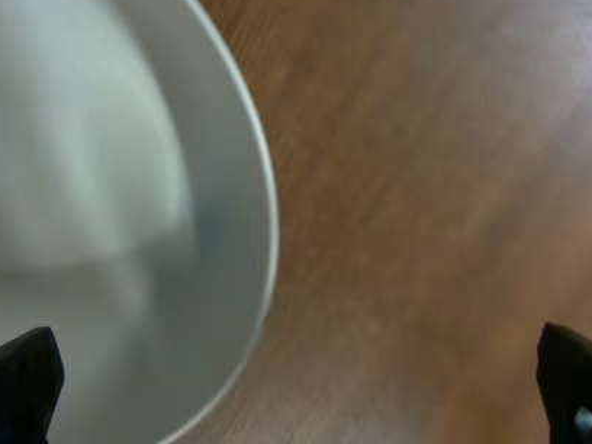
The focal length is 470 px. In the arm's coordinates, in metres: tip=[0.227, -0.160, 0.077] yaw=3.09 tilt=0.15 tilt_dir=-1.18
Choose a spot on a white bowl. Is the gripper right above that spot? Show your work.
White bowl: at (42, 205)
Where the gripper would land: (305, 205)
Gap right in the image ≈ -0.106 m
Gap up in the image ≈ -0.003 m
Image right, in the arm's axes = (cos(yaw), sin(yaw)) = (cos(3.09), sin(3.09)) = (-0.999, 0.052)
Image up, in the arm's axes = (-sin(yaw), cos(yaw)) = (-0.052, -0.999)
Move = gap right × image right + gap up × image up = -0.106 × (-0.999, 0.052) + (-0.003) × (-0.052, -0.999) = (0.106, -0.003) m
Target = tip + move = (0.227, -0.160) + (0.106, -0.003) = (0.333, -0.163) m
Length of the move = √(0.106² + (-0.003)²) = 0.106 m
Lined up (within 0.02 m)? 0.106 ≥ 0.02, so no
